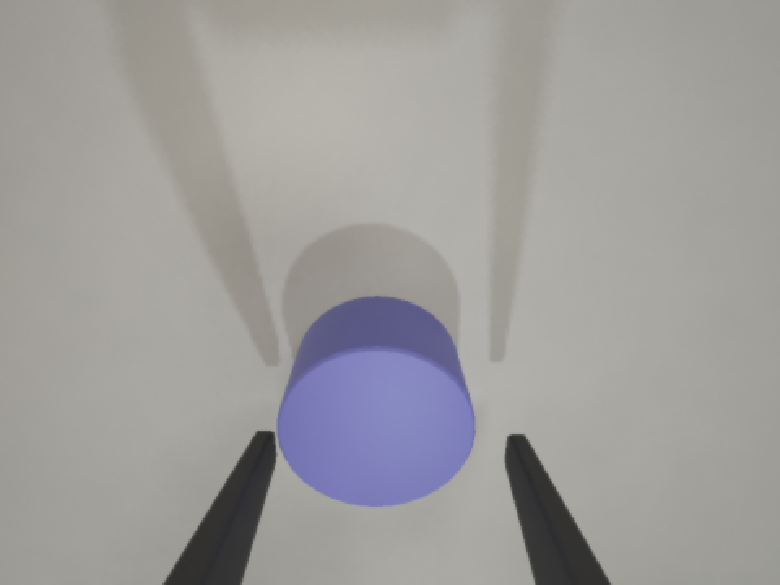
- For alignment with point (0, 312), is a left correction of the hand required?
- Yes
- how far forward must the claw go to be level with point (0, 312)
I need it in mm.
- 22 mm
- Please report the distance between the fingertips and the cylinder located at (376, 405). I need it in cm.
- 2.1 cm
